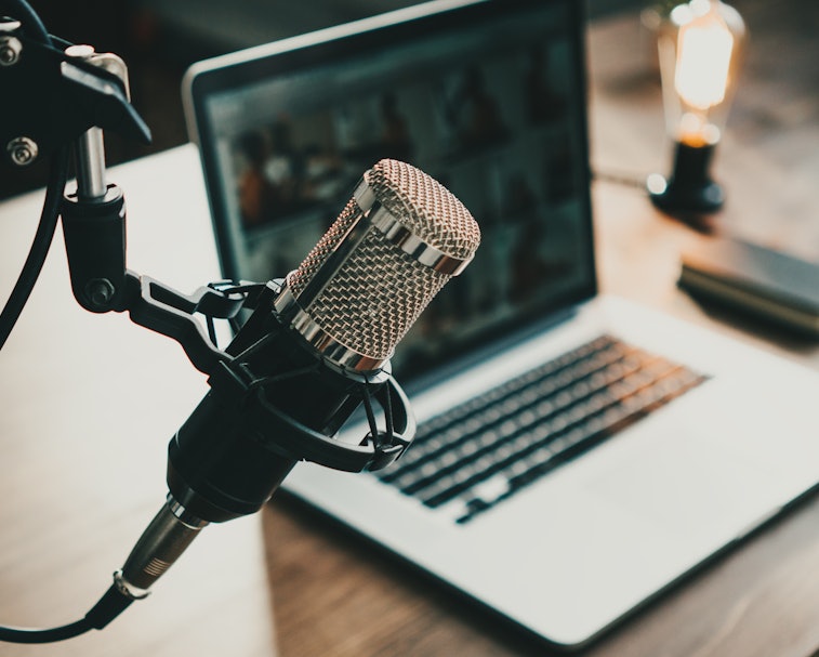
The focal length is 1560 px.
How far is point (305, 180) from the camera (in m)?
1.057
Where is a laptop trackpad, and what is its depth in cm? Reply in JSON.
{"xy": [689, 486], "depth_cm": 98.7}
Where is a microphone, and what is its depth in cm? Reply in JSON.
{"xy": [313, 364], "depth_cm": 64.5}
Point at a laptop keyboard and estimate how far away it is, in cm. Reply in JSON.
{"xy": [533, 426], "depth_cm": 106.2}
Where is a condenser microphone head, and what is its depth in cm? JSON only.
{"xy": [378, 265], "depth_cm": 62.3}
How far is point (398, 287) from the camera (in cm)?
62.9
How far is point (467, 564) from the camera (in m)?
0.912
